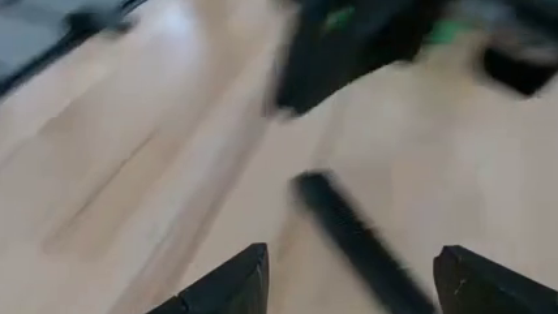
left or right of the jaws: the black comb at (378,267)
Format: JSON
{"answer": "right"}
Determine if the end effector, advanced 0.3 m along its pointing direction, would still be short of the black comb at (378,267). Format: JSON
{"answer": false}
